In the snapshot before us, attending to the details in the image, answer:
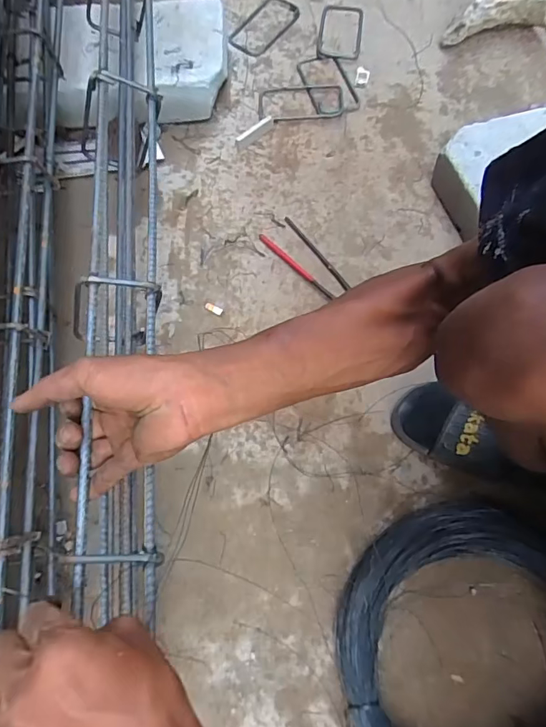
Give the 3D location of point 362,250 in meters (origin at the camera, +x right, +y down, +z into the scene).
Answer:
(0.138, -0.172, 0.735)

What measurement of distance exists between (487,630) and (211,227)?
0.667 metres

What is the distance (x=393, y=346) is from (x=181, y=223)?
48.9cm

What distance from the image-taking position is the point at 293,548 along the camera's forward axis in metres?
0.587

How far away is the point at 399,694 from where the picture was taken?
0.524 metres

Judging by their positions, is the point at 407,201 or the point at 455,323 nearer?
the point at 455,323

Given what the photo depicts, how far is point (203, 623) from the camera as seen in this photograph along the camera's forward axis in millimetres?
559

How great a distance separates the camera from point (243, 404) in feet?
1.070

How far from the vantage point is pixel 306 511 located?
0.603 m

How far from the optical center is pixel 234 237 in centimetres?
73.1

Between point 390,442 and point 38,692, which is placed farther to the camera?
point 390,442

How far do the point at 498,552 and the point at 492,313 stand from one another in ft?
1.346

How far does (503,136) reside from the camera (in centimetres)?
70.3

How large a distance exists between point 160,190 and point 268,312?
0.907 feet

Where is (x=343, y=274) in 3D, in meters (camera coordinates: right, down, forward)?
(0.107, -0.135, 0.724)

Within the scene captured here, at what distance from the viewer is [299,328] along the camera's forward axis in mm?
352

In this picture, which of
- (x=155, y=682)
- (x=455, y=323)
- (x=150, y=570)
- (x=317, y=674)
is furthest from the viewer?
(x=317, y=674)

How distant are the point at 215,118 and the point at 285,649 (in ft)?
2.660

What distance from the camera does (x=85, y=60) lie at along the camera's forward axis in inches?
30.33

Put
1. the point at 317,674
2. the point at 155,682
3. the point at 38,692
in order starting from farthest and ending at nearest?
the point at 317,674 > the point at 155,682 > the point at 38,692

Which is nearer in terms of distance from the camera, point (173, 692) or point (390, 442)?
point (173, 692)

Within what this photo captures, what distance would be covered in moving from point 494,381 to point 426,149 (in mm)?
660

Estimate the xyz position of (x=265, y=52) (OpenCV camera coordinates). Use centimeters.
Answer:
(-1.4, -56.2, 87.9)
